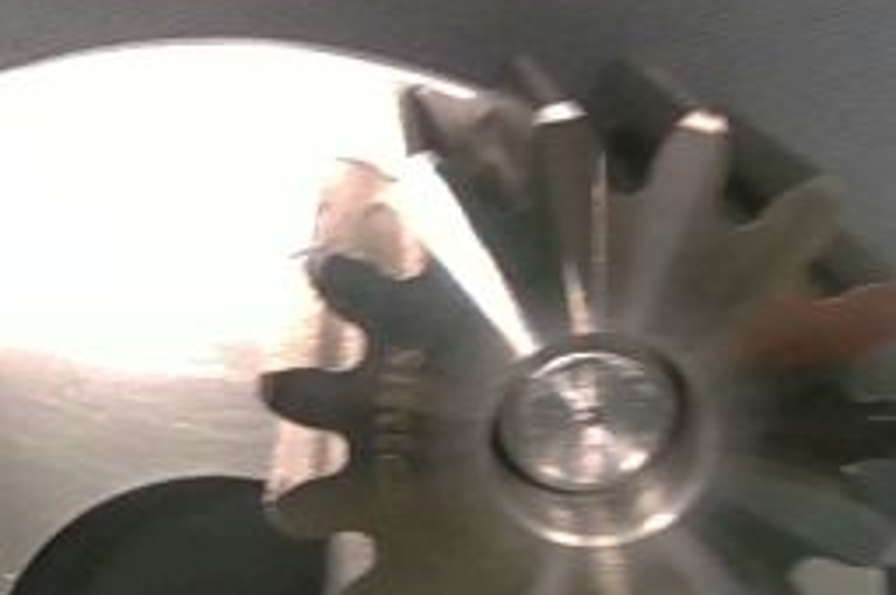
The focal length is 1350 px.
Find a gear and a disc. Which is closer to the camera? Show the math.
Gear: pixel (596, 414), depth ≈ 9.9 cm
Disc: pixel (5, 320), depth ≈ 13.2 cm
Comparison: 9.9 < 13.2
Closer to the camera: gear
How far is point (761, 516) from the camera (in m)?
0.099
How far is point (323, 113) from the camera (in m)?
0.128
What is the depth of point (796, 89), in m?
0.132
